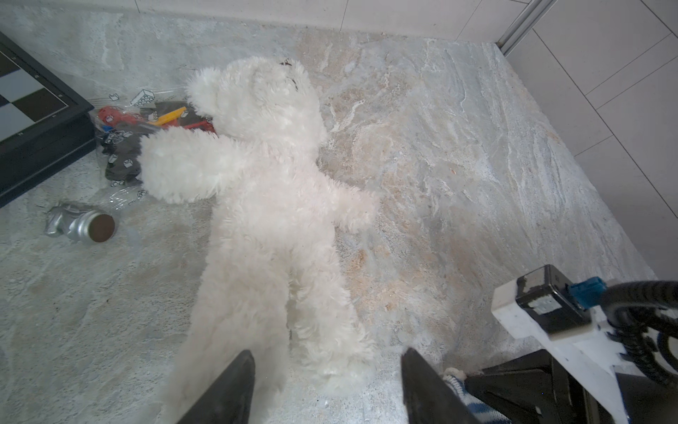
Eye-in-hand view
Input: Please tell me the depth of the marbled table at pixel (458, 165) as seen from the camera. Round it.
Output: 15 in
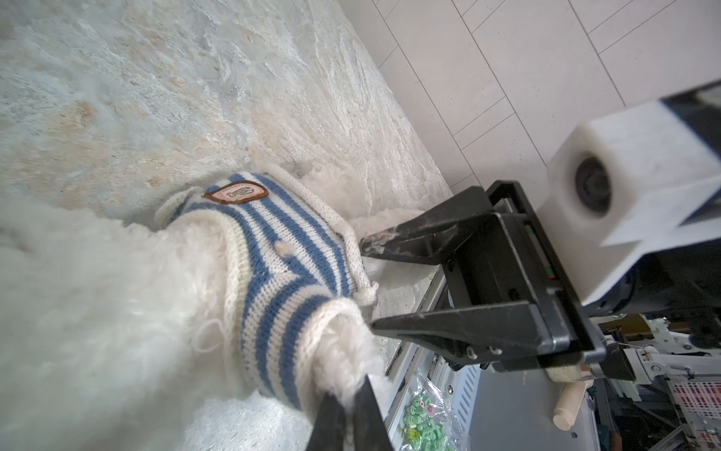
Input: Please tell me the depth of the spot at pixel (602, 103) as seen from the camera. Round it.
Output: 18 in
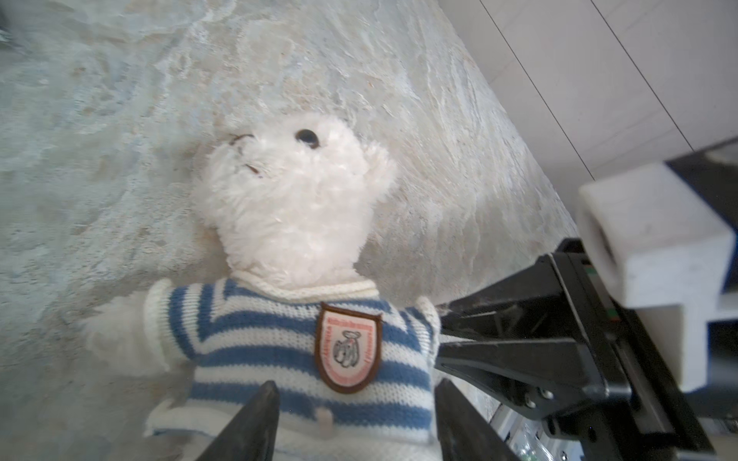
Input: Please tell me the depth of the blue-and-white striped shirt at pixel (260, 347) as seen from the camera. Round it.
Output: 5 in
